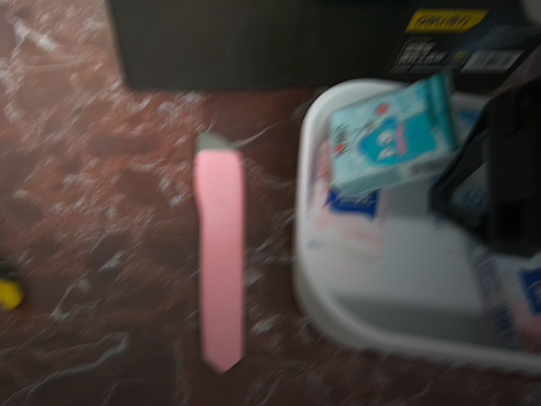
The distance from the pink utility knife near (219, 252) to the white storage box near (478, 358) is 15.4 cm.
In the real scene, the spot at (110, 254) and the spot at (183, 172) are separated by 7.8 cm, point to point.
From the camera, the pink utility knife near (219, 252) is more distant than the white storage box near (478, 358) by 5.9 cm.
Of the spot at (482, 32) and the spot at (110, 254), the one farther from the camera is the spot at (482, 32).
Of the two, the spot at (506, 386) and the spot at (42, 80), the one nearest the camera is the spot at (506, 386).
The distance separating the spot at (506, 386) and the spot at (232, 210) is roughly 20.6 cm.
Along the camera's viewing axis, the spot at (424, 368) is 27.5 cm out.
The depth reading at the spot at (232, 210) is 28.6 cm.
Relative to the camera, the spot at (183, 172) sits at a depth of 30.9 cm.
